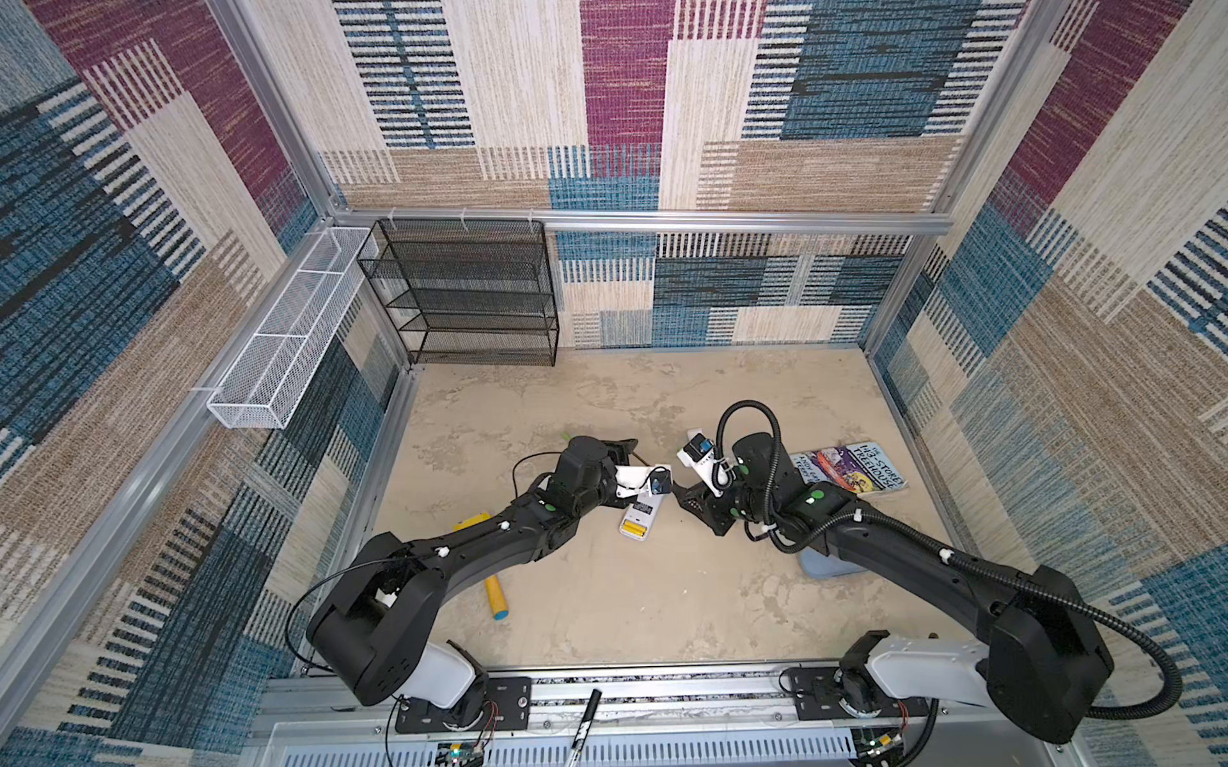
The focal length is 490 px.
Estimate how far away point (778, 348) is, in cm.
127.3
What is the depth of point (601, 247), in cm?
105.3
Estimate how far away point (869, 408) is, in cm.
113.3
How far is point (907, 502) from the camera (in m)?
0.964
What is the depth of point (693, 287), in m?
1.143
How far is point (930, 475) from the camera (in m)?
1.050
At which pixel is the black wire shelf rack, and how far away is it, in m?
(455, 292), 1.130 m
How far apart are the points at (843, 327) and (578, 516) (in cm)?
91.7
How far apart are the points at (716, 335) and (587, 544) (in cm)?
63.7
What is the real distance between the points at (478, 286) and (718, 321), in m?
0.589
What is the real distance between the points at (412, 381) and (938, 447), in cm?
121.5
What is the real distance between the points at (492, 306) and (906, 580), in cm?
98.5
